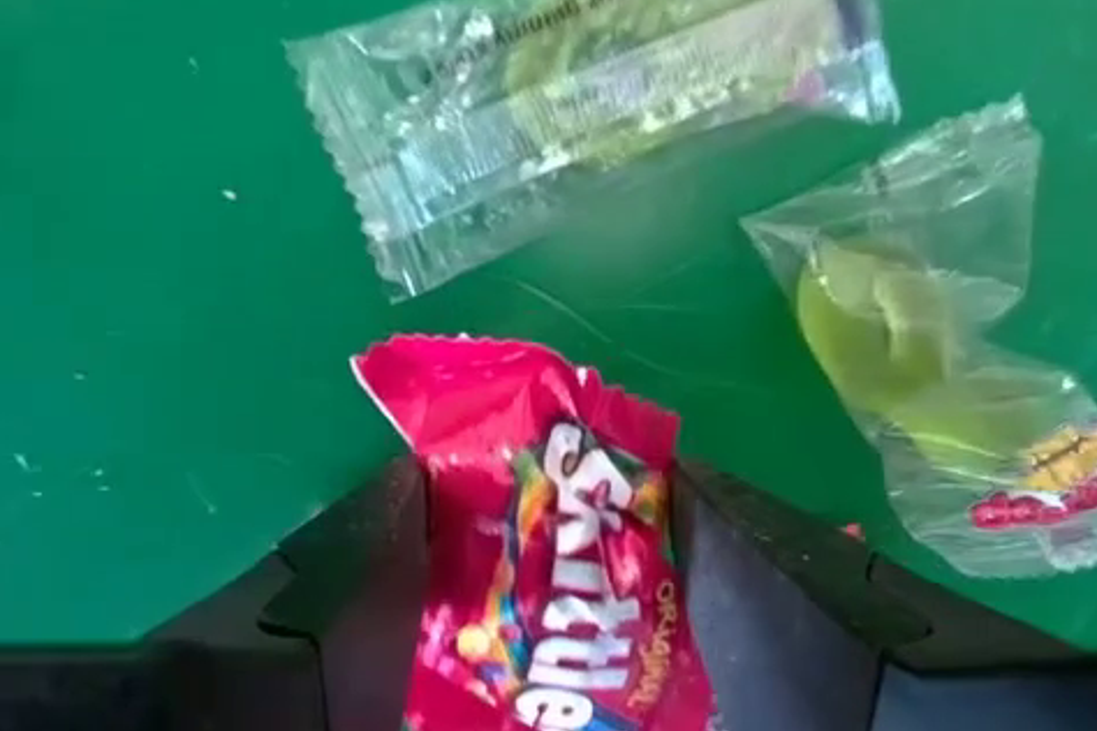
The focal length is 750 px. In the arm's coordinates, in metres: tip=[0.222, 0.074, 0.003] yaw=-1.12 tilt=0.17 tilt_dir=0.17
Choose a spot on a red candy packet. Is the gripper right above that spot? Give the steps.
Red candy packet: pixel (533, 572)
Spot straight below the gripper: (552, 490)
Gap right in the picture ≈ -0.003 m
Gap up in the picture ≈ -0.007 m
Picture right, in the arm's axes = (cos(yaw), sin(yaw)) = (cos(-1.12), sin(-1.12)) = (0.436, -0.900)
Picture up, in the arm's axes = (-sin(yaw), cos(yaw)) = (0.900, 0.436)
Move = gap right · picture right + gap up · picture up = -0.003 · (0.436, -0.900) + (-0.007) · (0.900, 0.436) = (-0.008, 0.000) m
Target = tip + move = (0.222, 0.074) + (-0.008, 0.000) = (0.214, 0.074) m
Distance to move = √((-0.008)² + 0.000²) = 0.008 m
Lined up (within 0.02 m)? 0.008 < 0.02, so yes
